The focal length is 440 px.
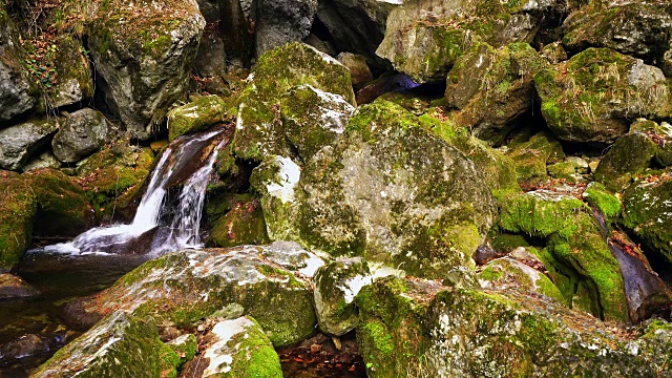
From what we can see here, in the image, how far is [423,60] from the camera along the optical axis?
15.1 metres

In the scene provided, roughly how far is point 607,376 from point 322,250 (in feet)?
15.8

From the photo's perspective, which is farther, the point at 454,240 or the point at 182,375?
the point at 454,240

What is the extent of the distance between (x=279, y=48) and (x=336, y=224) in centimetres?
598

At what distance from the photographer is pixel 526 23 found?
1493 centimetres

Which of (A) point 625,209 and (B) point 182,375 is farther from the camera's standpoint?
(A) point 625,209

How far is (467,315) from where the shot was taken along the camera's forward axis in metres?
4.41

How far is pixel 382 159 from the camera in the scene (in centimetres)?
796

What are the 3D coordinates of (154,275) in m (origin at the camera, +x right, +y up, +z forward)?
(-2.79, -1.33, 6.79)

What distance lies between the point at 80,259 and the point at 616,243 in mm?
10932

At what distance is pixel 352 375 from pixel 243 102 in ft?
25.0

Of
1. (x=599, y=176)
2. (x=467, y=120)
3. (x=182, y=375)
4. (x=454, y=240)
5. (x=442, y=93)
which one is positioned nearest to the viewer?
(x=182, y=375)

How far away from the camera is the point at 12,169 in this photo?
12.8 m

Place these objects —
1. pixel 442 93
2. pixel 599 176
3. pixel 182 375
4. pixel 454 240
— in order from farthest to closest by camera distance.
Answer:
pixel 442 93 > pixel 599 176 > pixel 454 240 > pixel 182 375

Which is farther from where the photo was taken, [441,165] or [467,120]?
[467,120]

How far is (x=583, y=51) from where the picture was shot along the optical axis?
40.6ft

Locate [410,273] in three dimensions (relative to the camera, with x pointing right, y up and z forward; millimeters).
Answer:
(1243, -1419, 7398)

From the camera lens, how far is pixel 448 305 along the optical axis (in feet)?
14.9

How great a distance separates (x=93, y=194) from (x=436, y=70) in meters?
11.4

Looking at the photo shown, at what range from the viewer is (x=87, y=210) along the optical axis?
11.8 metres

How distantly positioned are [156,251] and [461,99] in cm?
992

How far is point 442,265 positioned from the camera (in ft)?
23.9

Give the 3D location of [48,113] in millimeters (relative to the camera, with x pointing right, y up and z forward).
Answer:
(-8939, 2337, 13719)
